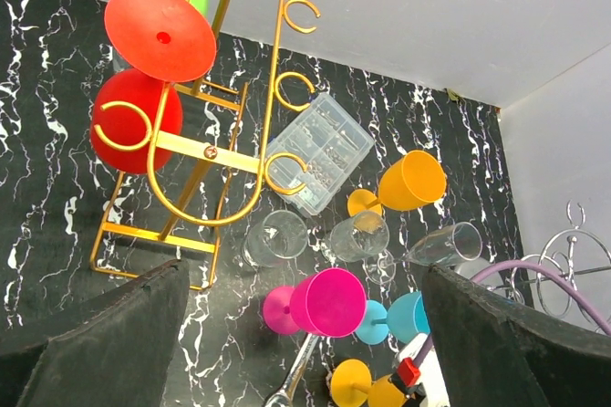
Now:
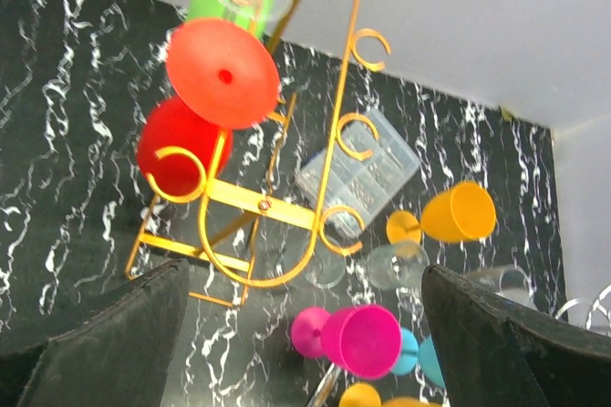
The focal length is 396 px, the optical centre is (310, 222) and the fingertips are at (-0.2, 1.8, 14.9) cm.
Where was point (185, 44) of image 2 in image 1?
[122, 9]
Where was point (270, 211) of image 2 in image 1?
[217, 159]
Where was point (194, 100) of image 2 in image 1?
[135, 58]
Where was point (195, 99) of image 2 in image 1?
[136, 57]
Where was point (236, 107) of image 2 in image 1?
[176, 63]
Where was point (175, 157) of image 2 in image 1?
[120, 111]
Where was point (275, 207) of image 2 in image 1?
[222, 155]
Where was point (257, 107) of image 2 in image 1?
[196, 63]
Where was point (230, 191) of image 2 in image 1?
[176, 141]
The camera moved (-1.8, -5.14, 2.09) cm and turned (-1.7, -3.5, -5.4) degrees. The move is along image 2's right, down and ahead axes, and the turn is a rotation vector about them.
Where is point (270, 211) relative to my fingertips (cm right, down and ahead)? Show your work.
Match in image 1: (217, 159)
Lens distortion: small
Without the rotation = (217, 159) rotated by (1.7, 3.5, 5.4) degrees = (249, 140)
Shift in y = 140 - 211 = -71 px
Pixels from centre = 140 - 222 = -82 px
Depth = (focal length * move down - pixels from centre * move ahead) / shift = (396 * (-5.14) - (-82) * 2.09) / (-71) = (-2035.44 - (-171.38)) / (-71) = -1864.06 / (-71) = 26.3 cm
Right of the camera = (x - centre x) * depth / focal length = (270 - 310) * 26.3 / 396 = -2.7 cm
Down from the camera = (y - centre y) * depth / focal length = (211 - 222) * 26.3 / 396 = -0.7 cm
From the fingertips = (right, down, depth) - fingertips = (-2.7, -0.7, 26.3) - (-0.2, 1.8, 14.9) = (-2.5, -2.5, 11.4) cm
If I closed now, would that point be between the fingertips? no
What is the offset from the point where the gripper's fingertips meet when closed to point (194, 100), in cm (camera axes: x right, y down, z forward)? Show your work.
Match in image 1: (135, 58)
Lens distortion: small
Without the rotation = (135, 58) rotated by (1.7, 3.5, 5.4) degrees = (177, 34)
Shift in y = 34 - 100 = -66 px
Pixels from centre = 34 - 222 = -188 px
Depth = (focal length * move down - pixels from centre * move ahead) / shift = (396 * (-5.14) - (-188) * 2.09) / (-66) = (-2035.44 - (-392.92)) / (-66) = -1642.52 / (-66) = 24.9 cm
Right of the camera = (x - centre x) * depth / focal length = (194 - 310) * 24.9 / 396 = -7.3 cm
Down from the camera = (y - centre y) * depth / focal length = (100 - 222) * 24.9 / 396 = -7.7 cm
From the fingertips = (right, down, depth) - fingertips = (-7.3, -7.7, 24.9) - (-0.2, 1.8, 14.9) = (-7.1, -9.5, 10.0) cm
If I closed now, would that point be between the fingertips? no
